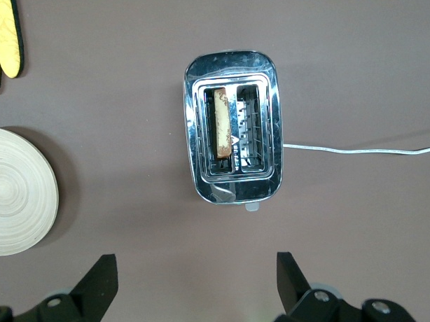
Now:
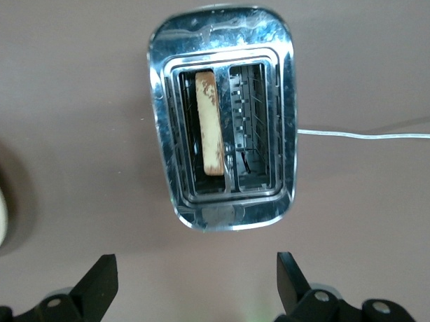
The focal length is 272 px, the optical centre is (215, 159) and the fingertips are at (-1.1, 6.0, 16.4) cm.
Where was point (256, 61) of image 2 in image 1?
[253, 83]
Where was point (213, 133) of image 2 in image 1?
[225, 123]
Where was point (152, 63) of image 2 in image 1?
[186, 83]
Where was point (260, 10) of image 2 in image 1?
[256, 52]
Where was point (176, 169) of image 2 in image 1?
[198, 154]
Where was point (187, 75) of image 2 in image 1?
[208, 92]
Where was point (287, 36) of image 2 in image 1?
[272, 68]
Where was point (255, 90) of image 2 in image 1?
[254, 109]
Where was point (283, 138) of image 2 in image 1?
[272, 134]
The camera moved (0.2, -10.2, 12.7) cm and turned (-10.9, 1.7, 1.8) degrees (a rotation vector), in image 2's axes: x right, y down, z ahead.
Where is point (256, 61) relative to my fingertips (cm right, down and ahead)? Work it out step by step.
Match in image 1: (253, 83)
Lens distortion: small
With the camera's turn undone = (253, 83) rotated by (10.9, -1.7, -1.8) degrees = (244, 23)
Parallax in y = 23 - 61 = -38 px
Pixels from centre = 23 - 159 = -136 px
Depth = (focal length * move down - pixels from centre * move ahead) / parallax = (272 * (-10.2) - (-136) * 12.7) / (-38) = (-2774.4 - (-1727.2)) / (-38) = -1047.2 / (-38) = 27.6 cm
Right of the camera = (x - centre x) * depth / focal length = (256 - 215) * 27.6 / 272 = 4.2 cm
Down from the camera = (y - centre y) * depth / focal length = (61 - 159) * 27.6 / 272 = -9.9 cm
Offset = (right, down, depth) - fingertips = (4.2, -9.9, 27.6) - (-1.1, 6.0, 16.4) = (5.3, -15.9, 11.2) cm
Would the fingertips close on that exact spot? no
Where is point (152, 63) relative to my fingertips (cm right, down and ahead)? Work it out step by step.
Match in image 1: (186, 83)
Lens distortion: small
With the camera's turn undone = (186, 83) rotated by (10.9, -1.7, -1.8) degrees = (172, 24)
Parallax in y = 24 - 63 = -39 px
Pixels from centre = 24 - 159 = -135 px
Depth = (focal length * move down - pixels from centre * move ahead) / parallax = (272 * (-10.2) - (-135) * 12.7) / (-39) = (-2774.4 - (-1714.5)) / (-39) = -1059.9 / (-39) = 27.2 cm
Right of the camera = (x - centre x) * depth / focal length = (152 - 215) * 27.2 / 272 = -6.3 cm
Down from the camera = (y - centre y) * depth / focal length = (63 - 159) * 27.2 / 272 = -9.6 cm
Offset = (right, down, depth) - fingertips = (-6.3, -9.6, 27.2) - (-1.1, 6.0, 16.4) = (-5.2, -15.6, 10.8) cm
Would the fingertips close on that exact spot? no
